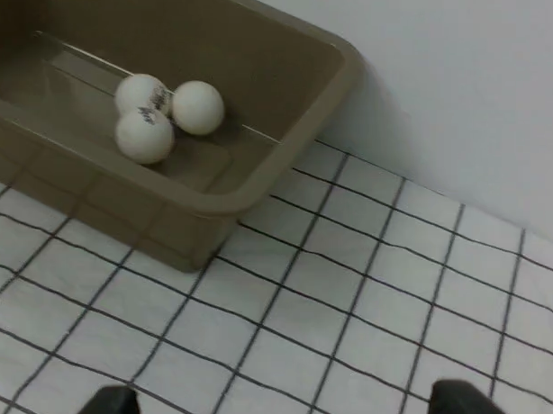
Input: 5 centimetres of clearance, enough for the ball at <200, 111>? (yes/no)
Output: Yes.
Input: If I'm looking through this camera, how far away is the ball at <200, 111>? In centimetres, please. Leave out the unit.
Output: 61.3
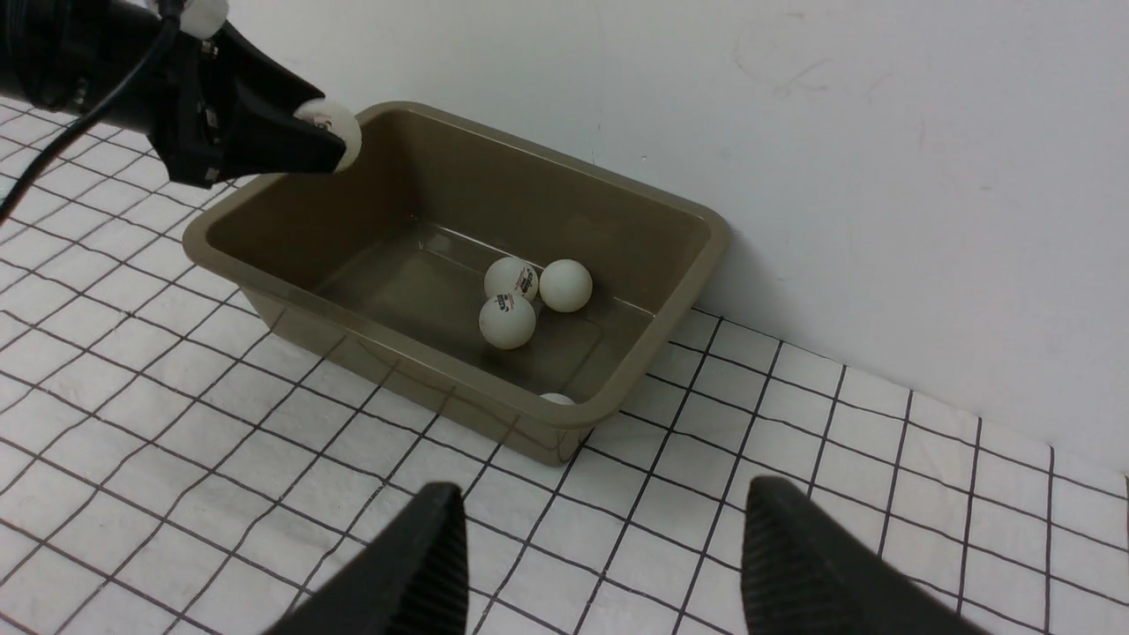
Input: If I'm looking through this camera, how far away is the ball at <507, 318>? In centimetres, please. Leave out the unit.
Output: 54.9
